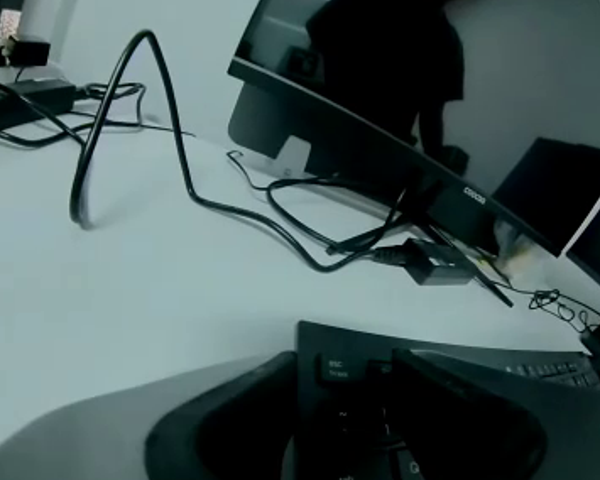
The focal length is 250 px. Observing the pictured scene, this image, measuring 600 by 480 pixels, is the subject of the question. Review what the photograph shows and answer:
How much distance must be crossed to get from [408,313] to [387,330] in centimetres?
4.0

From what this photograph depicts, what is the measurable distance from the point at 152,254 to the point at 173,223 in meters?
0.037

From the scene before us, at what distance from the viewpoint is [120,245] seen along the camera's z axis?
0.145m

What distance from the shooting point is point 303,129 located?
12.63 inches

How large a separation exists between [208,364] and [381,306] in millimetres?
142

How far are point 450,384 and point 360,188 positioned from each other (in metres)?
0.339

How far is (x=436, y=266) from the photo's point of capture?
0.808 ft

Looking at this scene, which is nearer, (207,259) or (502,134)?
(207,259)

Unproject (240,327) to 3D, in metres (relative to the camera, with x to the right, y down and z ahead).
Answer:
(-0.033, 0.048, 0.139)

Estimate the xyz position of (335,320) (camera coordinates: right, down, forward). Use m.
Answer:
(0.024, 0.056, 0.170)

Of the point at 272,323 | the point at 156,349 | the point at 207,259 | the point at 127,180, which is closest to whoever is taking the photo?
the point at 156,349

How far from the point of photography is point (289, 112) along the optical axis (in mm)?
308

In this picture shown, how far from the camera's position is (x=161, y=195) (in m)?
0.203

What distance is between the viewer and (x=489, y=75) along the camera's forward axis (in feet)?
0.642

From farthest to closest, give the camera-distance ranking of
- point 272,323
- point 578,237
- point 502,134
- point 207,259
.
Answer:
point 578,237, point 502,134, point 207,259, point 272,323

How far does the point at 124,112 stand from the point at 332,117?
10.99 inches

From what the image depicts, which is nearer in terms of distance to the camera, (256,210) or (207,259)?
(207,259)

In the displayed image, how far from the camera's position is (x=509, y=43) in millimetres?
174

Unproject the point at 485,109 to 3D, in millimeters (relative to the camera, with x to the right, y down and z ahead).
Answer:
(202, -148, 217)

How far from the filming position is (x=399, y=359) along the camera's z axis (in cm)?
8.7

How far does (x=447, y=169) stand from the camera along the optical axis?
0.840 ft

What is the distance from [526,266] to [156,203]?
0.589 meters

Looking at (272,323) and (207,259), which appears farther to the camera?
(207,259)
